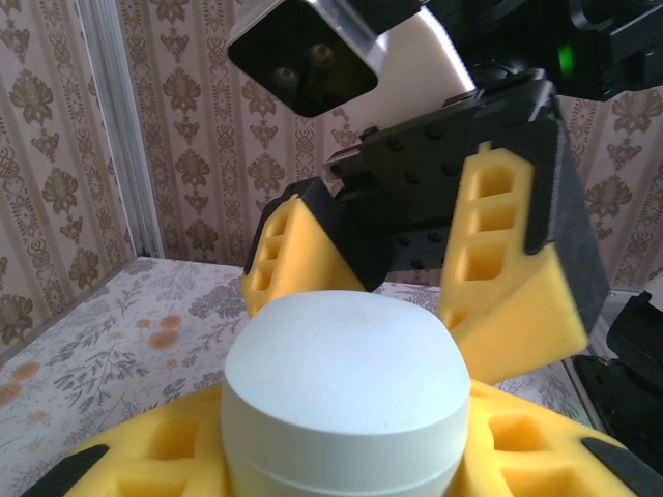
1. What is the true 3D distance from the spot at column 549, row 144 to the spot at column 459, row 179 (centimetres)? Answer in JSON.
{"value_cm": 4.9}
2. Length of the straight line joining the spot at column 595, row 45 and the spot at column 156, row 202 (centimetres)? Answer in JSON.
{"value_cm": 76.2}
3. Need the closer of the spot at column 549, row 144 and the spot at column 184, row 353 to the camera. Answer in JSON.
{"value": "spot at column 549, row 144"}
4. The spot at column 459, row 179 vs the spot at column 476, row 208: is the first one farther from the camera? Answer in JSON.
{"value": true}
5. Tell me the distance between the camera and the spot at column 156, row 202. In centimetres, please. Answer in JSON.
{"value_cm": 78.5}
